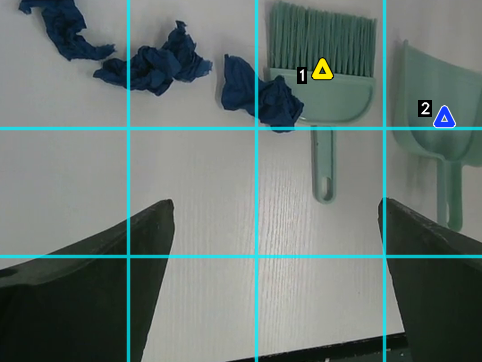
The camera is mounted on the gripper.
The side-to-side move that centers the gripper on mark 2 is 20.0 cm to the right.
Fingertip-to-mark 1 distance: 24.2 cm.
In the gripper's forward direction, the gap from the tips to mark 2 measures 23.1 cm.
